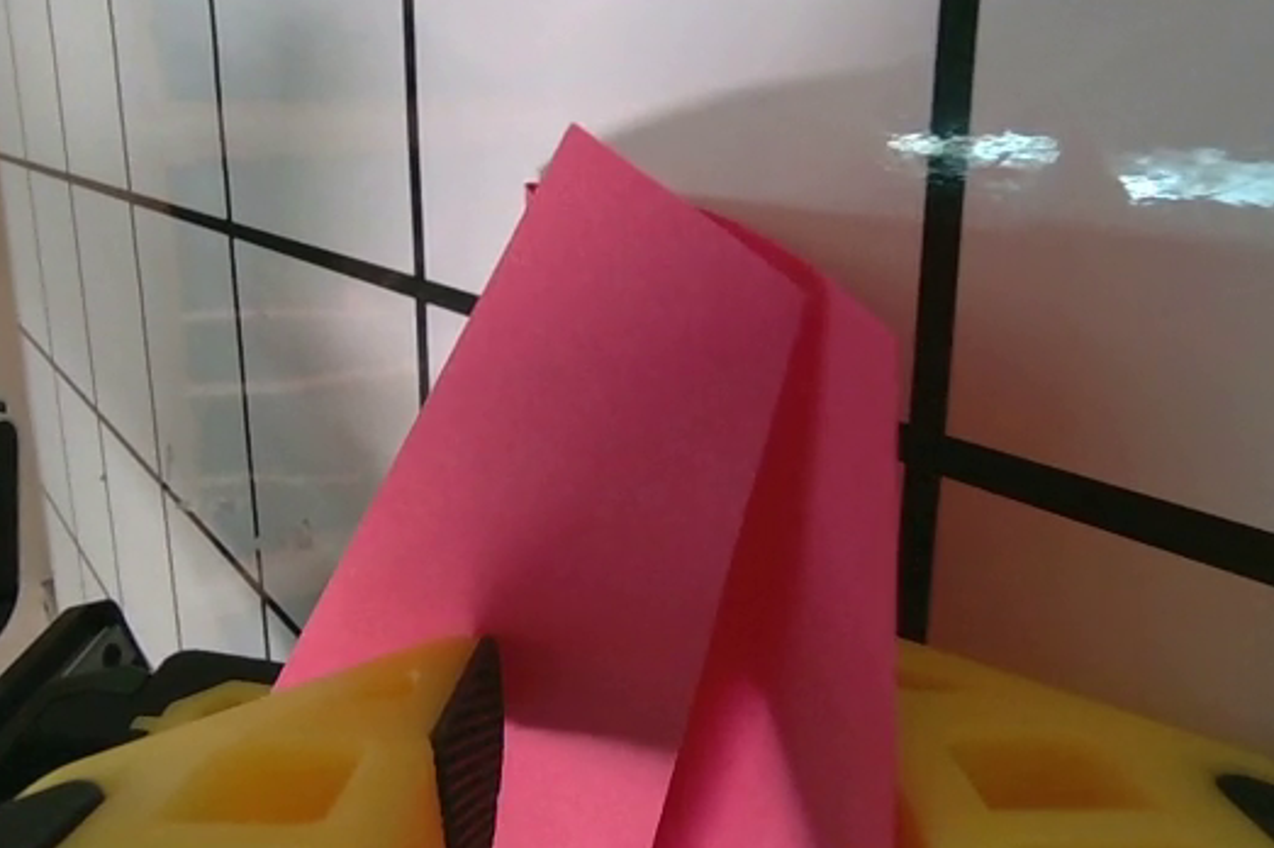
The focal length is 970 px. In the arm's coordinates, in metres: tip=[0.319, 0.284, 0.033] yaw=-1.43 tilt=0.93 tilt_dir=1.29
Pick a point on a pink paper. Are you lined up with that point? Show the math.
Pink paper: at (563, 500)
Going straight down, the gripper lands at: (651, 682)
Offset right in the picture ≈ -0.005 m
Offset up in the picture ≈ 0.018 m
Picture right, in the arm's axes = (cos(yaw), sin(yaw)) = (cos(-1.43), sin(-1.43)) = (0.140, -0.990)
Picture up, in the arm's axes = (-sin(yaw), cos(yaw)) = (0.990, 0.140)
Move = offset right * picture right + offset up * picture up = -0.005 * (0.140, -0.990) + 0.018 * (0.990, 0.140) = (0.017, 0.007) m
New position = tip + move = (0.319, 0.284) + (0.017, 0.007) = (0.336, 0.291) m
Length of the move = sqrt(0.017^2 + 0.007^2) = 0.018 m
Lined up (within 0.02 m)? 0.018 < 0.02, so yes
